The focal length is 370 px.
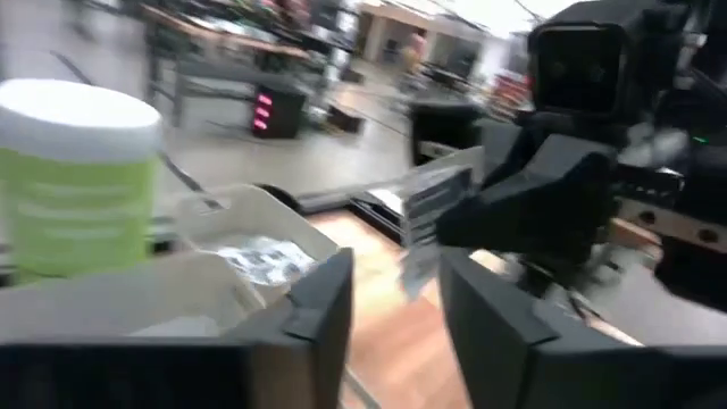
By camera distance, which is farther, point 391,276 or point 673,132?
point 391,276

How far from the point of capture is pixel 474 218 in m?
0.150

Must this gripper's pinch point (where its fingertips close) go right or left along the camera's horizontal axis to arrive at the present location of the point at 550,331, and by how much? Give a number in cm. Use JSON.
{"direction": "right", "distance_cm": 2.1}

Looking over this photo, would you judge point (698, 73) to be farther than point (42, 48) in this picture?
No

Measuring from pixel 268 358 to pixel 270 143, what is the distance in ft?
11.865

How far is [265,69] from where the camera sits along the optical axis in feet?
12.030

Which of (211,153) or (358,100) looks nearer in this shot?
(211,153)

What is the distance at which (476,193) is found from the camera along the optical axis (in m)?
0.158

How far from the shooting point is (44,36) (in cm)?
387.0

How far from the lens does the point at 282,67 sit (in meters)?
3.757

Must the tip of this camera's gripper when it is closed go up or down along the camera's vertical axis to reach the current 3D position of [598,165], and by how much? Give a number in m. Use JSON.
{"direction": "up", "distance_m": 0.037}

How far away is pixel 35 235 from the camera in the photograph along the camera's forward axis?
0.281m

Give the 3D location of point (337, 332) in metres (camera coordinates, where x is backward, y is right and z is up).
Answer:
(-0.072, -0.005, -0.024)

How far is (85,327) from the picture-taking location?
0.326 meters

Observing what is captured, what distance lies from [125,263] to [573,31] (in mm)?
379

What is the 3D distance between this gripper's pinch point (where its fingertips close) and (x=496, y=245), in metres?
0.070

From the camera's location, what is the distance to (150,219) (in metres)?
0.349

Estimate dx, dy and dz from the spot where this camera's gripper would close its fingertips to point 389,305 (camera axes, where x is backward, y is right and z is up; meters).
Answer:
(-0.416, 0.023, -0.120)

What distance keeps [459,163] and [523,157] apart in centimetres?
6.1

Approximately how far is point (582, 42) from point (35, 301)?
41.2 centimetres

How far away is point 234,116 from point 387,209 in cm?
352.5

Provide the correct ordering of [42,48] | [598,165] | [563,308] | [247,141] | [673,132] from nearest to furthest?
[598,165], [673,132], [563,308], [247,141], [42,48]

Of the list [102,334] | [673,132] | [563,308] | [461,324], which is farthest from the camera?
[563,308]

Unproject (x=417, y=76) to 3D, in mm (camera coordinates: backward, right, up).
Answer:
(-4908, 687, 1748)

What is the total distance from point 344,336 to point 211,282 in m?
0.350

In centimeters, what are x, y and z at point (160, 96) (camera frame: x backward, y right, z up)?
(-347.3, -195.4, 106.1)

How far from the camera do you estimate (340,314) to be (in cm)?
7.4
